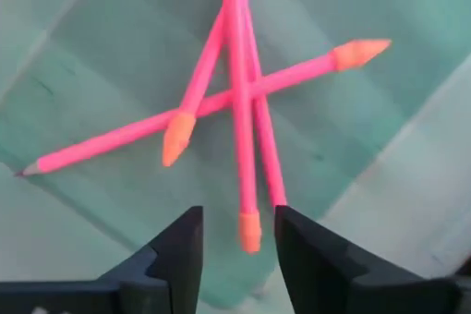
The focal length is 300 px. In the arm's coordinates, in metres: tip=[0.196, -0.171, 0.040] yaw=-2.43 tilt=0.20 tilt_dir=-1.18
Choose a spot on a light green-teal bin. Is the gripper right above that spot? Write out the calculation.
Light green-teal bin: pixel (41, 72)
Going straight down, the gripper lands at: (228, 184)
Offset right in the picture ~ -0.091 m
Offset up in the picture ~ 0.057 m
Picture right, in the arm's axes = (cos(yaw), sin(yaw)) = (cos(-2.43), sin(-2.43)) = (-0.757, -0.653)
Picture up, in the arm's axes = (-sin(yaw), cos(yaw)) = (0.653, -0.757)
Move = offset right * picture right + offset up * picture up = -0.091 * (-0.757, -0.653) + 0.057 * (0.653, -0.757) = (0.106, 0.016) m
Target = tip + move = (0.196, -0.171) + (0.106, 0.016) = (0.302, -0.155) m
Length of the move = sqrt(0.106**2 + 0.016**2) = 0.107 m
Lined up (within 0.02 m)? 0.107 >= 0.02, so no
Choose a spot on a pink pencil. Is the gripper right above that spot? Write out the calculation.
Pink pencil: pixel (275, 181)
Going straight down, the gripper lands at: (228, 184)
Offset right in the picture ~ 0.025 m
Offset up in the picture ~ 0.002 m
Picture right, in the arm's axes = (cos(yaw), sin(yaw)) = (cos(-2.43), sin(-2.43)) = (-0.757, -0.653)
Picture up, in the arm's axes = (-sin(yaw), cos(yaw)) = (0.653, -0.757)
Move = offset right * picture right + offset up * picture up = 0.025 * (-0.757, -0.653) + 0.002 * (0.653, -0.757) = (-0.018, -0.018) m
Target = tip + move = (0.196, -0.171) + (-0.018, -0.018) = (0.178, -0.189) m
Length of the move = sqrt((-0.018)**2 + (-0.018)**2) = 0.025 m
Lined up (within 0.02 m)? 0.025 >= 0.02, so no
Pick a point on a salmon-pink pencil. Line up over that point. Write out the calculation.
Salmon-pink pencil: pixel (353, 54)
Going straight down, the gripper lands at: (228, 184)
Offset right in the picture ~ 0.058 m
Offset up in the picture ~ 0.066 m
Picture right, in the arm's axes = (cos(yaw), sin(yaw)) = (cos(-2.43), sin(-2.43)) = (-0.757, -0.653)
Picture up, in the arm's axes = (-sin(yaw), cos(yaw)) = (0.653, -0.757)
Move = offset right * picture right + offset up * picture up = 0.058 * (-0.757, -0.653) + 0.066 * (0.653, -0.757) = (-0.001, -0.088) m
Target = tip + move = (0.196, -0.171) + (-0.001, -0.088) = (0.195, -0.259) m
Length of the move = sqrt((-0.001)**2 + (-0.088)**2) = 0.088 m
Lined up already (within 0.02 m)? 0.088 >= 0.02, so no
